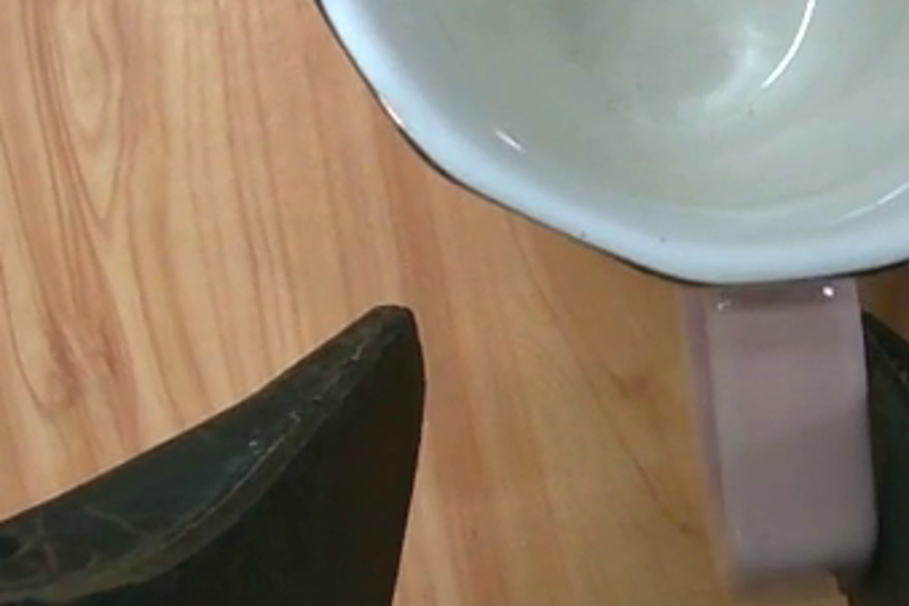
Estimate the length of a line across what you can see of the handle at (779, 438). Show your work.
Physical size ≈ 1.6 cm
Edges: (702, 445), (868, 432)
Apparent size = √((868 - 702)² + (445 - 432)²) = 167 px
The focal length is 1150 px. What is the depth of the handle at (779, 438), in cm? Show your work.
Distance = focal length × physical size / apparent size = 1150 × 1.6 / 167 = 11.0 cm
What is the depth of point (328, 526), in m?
0.105
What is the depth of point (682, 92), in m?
0.195
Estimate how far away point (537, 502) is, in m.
0.209
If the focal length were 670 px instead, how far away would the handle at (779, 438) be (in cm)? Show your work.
Distance = focal length × physical size / apparent size = 670 × 1.6 / 167 = 6.4 cm
